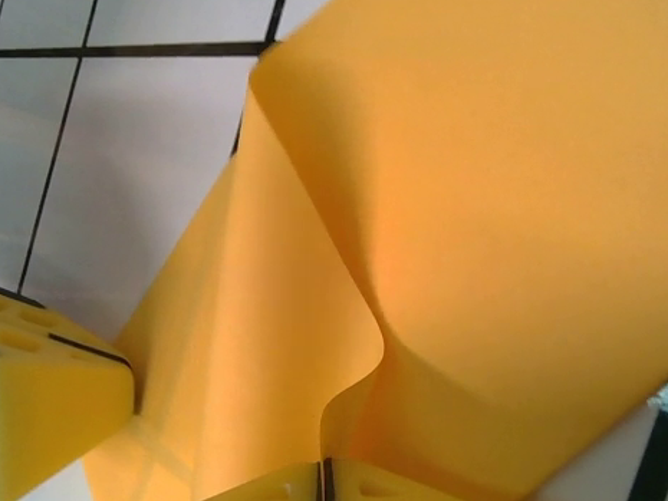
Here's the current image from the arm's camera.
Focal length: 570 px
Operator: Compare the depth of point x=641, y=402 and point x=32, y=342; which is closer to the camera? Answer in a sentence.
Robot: Of point x=641, y=402 and point x=32, y=342, the lower depth value goes to point x=641, y=402.
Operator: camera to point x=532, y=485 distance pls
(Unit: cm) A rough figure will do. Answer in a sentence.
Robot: From the lens, point x=532, y=485 is about 8 cm away.
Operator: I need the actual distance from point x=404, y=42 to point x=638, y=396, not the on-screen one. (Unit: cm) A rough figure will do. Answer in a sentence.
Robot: A straight line from point x=404, y=42 to point x=638, y=396 would be 7 cm long.
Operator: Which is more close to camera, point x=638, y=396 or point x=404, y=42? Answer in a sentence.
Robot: Between point x=404, y=42 and point x=638, y=396, the nearer to the camera turns out to be point x=638, y=396.
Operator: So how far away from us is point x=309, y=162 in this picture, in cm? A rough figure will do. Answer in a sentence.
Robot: Point x=309, y=162 is at a depth of 11 cm.
